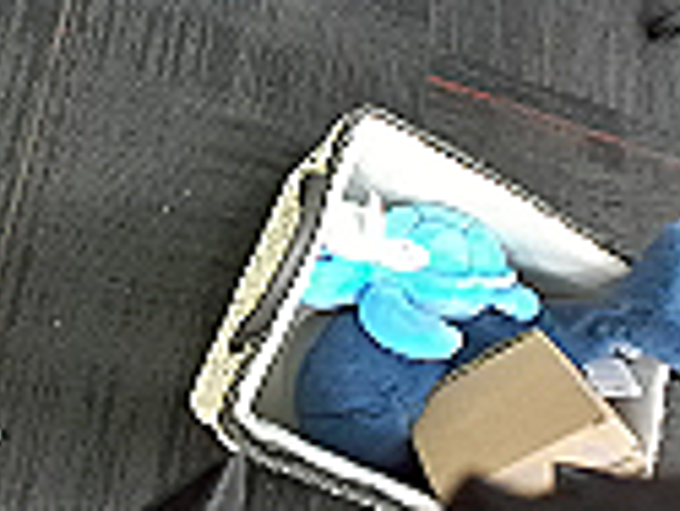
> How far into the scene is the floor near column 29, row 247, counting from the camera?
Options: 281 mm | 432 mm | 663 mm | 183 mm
432 mm
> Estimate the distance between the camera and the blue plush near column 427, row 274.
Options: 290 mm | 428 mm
428 mm
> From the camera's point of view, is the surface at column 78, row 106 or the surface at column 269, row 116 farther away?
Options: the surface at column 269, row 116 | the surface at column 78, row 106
the surface at column 269, row 116
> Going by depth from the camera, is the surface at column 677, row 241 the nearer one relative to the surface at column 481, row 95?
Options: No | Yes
Yes
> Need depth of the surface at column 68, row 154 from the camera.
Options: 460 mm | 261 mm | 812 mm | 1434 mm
460 mm
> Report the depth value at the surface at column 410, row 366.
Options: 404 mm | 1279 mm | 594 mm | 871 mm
404 mm
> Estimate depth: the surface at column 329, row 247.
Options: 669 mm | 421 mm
421 mm
